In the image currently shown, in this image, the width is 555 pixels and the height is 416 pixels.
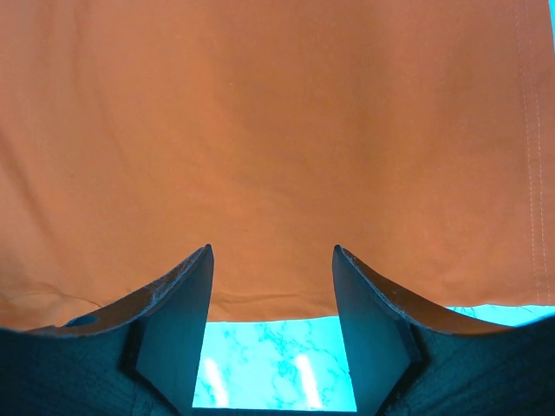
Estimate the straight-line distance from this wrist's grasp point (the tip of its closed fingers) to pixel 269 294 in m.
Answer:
0.17

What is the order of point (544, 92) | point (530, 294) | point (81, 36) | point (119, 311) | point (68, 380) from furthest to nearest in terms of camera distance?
point (81, 36) > point (530, 294) > point (544, 92) > point (119, 311) > point (68, 380)

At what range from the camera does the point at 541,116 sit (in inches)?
8.45

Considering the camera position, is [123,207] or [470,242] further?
[123,207]

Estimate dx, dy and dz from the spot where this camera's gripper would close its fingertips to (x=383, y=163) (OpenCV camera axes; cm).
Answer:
(8.1, -5.4, 9.9)

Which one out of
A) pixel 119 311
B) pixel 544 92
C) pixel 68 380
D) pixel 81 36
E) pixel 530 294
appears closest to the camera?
pixel 68 380

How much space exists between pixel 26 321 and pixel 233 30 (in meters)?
0.41

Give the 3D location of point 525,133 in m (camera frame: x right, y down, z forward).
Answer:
(0.163, -0.049, 0.219)

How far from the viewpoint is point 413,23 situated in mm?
219

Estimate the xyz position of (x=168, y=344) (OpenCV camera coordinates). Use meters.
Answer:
(-0.028, 0.035, 0.088)

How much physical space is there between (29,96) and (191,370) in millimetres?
331

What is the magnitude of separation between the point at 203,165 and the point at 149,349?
8.90 inches

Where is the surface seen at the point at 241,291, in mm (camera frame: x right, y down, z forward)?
(-32, 77, 314)

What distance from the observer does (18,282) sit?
394 mm

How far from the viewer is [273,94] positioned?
0.840 feet

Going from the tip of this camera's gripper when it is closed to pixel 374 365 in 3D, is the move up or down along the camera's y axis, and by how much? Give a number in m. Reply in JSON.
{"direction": "down", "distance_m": 0.020}

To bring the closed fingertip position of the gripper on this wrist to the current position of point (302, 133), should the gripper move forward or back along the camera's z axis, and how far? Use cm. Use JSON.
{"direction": "forward", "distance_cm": 10.9}

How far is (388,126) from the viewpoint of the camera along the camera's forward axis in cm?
24.1

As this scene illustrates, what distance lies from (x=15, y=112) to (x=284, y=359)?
35.4 centimetres

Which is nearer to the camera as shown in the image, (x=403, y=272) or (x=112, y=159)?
(x=403, y=272)

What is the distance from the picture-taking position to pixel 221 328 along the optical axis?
1.089ft

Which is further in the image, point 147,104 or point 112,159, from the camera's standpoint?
point 112,159

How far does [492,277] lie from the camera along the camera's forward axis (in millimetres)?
250

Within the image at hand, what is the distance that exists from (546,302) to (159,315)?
0.925 feet

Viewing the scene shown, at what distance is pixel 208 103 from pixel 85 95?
12.1 cm

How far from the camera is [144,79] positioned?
281mm

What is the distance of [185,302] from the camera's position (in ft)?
0.34
